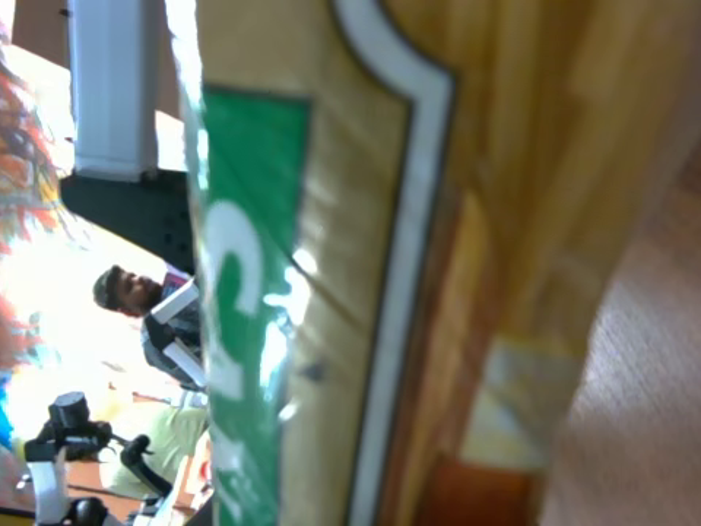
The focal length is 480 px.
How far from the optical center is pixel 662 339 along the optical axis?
0.375 metres

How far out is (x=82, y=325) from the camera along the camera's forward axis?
11.945ft

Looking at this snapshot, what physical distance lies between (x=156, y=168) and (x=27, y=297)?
3895mm

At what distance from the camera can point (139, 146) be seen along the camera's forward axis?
38.1 centimetres

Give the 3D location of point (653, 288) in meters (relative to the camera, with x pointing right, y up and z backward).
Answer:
(0.259, -0.022, -0.398)

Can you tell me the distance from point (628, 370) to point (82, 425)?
1094 mm

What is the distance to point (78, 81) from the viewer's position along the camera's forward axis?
363mm

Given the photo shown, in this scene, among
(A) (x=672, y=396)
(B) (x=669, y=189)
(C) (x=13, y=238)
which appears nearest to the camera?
(A) (x=672, y=396)

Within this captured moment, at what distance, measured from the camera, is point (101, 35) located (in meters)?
0.356

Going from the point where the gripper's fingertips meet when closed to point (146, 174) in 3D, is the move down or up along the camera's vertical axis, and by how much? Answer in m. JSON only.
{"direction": "up", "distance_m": 0.107}

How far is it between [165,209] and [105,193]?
0.048 metres

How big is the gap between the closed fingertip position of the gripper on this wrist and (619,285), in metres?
0.416

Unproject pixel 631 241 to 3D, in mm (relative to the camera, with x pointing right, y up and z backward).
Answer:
(262, 20, -434)

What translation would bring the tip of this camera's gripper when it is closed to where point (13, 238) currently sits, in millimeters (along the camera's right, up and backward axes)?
(-2416, 208, -3314)

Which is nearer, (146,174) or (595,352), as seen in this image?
(146,174)

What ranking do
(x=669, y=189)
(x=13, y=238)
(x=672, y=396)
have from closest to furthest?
1. (x=672, y=396)
2. (x=669, y=189)
3. (x=13, y=238)

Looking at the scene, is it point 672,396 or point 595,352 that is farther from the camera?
point 595,352

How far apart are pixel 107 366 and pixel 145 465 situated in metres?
3.093

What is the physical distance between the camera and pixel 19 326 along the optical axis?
3611 mm

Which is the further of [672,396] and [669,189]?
[669,189]

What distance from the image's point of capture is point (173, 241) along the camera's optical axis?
39.6cm

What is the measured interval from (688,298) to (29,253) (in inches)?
158.68

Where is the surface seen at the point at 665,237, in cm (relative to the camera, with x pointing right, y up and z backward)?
(27.3, 2.2, -40.4)

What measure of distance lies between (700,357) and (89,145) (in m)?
0.494

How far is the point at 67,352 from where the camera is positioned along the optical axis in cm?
370.3

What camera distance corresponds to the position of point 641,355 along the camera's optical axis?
1.269 feet

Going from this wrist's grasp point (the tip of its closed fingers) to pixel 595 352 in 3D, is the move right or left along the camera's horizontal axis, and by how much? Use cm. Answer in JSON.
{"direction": "right", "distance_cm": 22.3}
